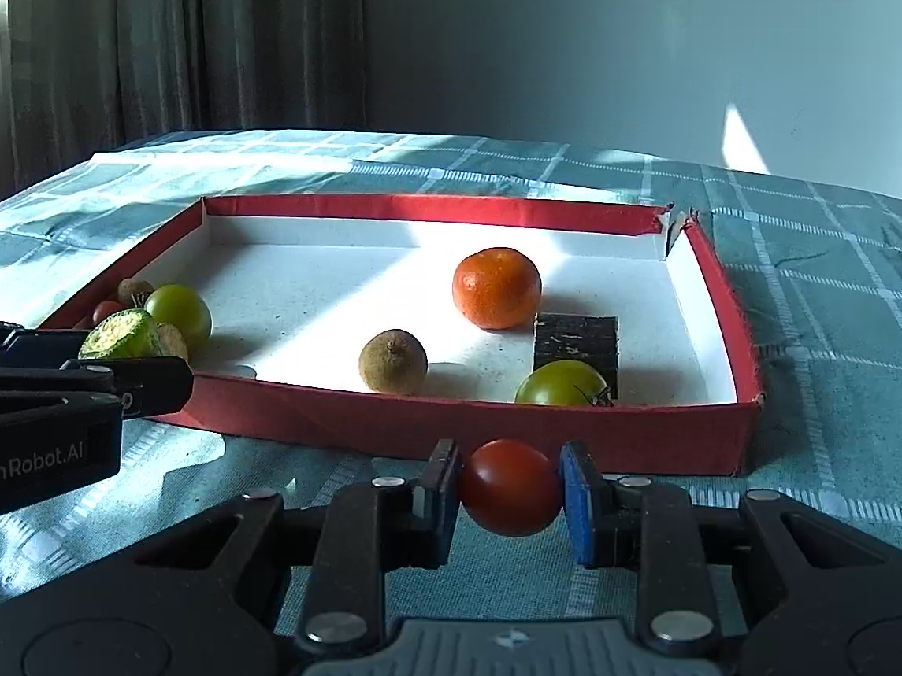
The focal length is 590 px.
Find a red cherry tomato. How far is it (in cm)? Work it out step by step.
Location: (509, 486)
Edge pixels: (465, 464), (557, 513)
Apparent size = √((557 − 465)² + (513 − 464)²) = 104 px
True size ≈ 2.3 cm
Depth = focal length × true size ÷ apparent size = 590 × 2.3 ÷ 104 = 13.0 cm
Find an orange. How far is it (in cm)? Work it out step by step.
Location: (496, 291)
Edge pixels: (453, 288), (540, 288)
Apparent size = 540 − 453 = 87 px
True size ≈ 4.3 cm
Depth = focal length × true size ÷ apparent size = 590 × 4.3 ÷ 87 = 29.2 cm
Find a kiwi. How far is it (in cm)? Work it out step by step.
Location: (391, 362)
Edge pixels: (359, 358), (427, 364)
Apparent size = √((427 − 359)² + (364 − 358)²) = 68 px
True size ≈ 2.8 cm
Depth = focal length × true size ÷ apparent size = 590 × 2.8 ÷ 68 = 24.3 cm
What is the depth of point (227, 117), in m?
1.035
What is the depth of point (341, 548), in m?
0.073
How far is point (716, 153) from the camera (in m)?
1.044
